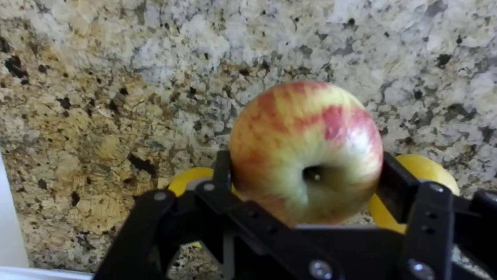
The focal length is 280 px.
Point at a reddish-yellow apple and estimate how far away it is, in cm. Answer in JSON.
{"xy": [306, 144], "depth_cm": 13.0}
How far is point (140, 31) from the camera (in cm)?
22.6
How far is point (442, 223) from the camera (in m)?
0.089
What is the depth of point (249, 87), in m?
0.232
